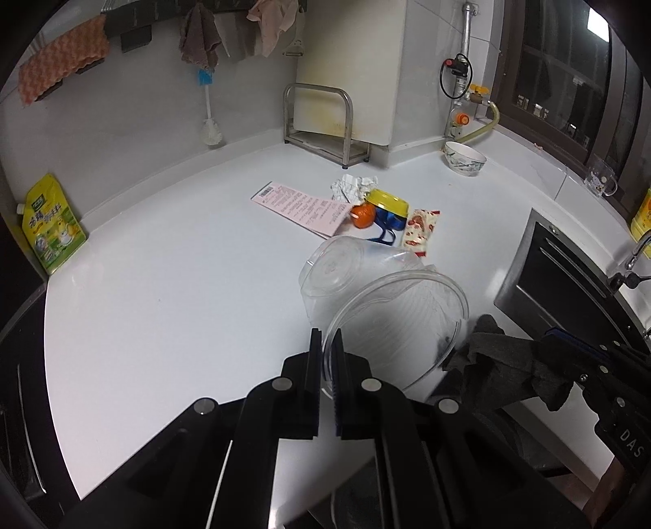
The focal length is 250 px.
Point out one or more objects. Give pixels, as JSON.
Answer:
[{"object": "clear plastic cup", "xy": [378, 305]}]

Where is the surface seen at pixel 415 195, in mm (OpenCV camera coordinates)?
(169, -145, 433)

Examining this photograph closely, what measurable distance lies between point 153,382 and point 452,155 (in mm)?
700

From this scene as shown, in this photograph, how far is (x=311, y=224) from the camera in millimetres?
350

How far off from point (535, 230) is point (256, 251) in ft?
1.926

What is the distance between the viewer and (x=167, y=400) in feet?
0.606

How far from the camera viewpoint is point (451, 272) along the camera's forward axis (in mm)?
312

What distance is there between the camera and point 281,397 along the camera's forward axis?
0.237 ft

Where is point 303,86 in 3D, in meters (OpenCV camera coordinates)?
(-0.048, -0.398, 0.421)

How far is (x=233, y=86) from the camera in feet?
1.294

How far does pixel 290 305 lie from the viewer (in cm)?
26.8

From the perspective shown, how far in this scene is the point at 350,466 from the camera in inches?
6.43

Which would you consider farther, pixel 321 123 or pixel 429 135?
pixel 429 135

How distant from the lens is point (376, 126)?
389 mm

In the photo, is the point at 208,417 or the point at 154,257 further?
the point at 154,257

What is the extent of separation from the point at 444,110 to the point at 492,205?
320 mm

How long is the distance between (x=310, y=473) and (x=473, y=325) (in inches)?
9.43

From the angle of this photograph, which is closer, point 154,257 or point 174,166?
point 154,257
